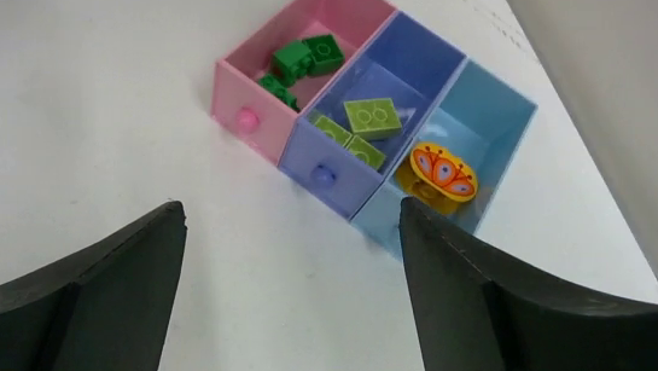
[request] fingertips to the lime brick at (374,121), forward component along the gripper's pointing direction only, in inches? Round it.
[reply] Roughly 8 inches.
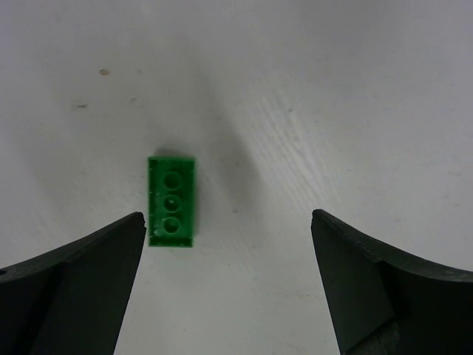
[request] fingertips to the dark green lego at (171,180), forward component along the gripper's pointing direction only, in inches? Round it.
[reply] Roughly 2 inches.
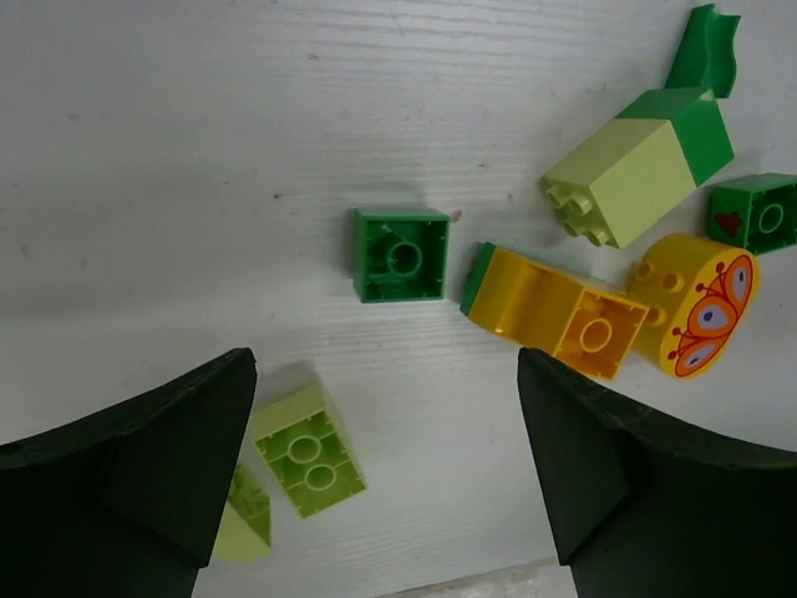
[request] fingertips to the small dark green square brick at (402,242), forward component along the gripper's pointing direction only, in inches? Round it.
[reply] Roughly 2 inches.
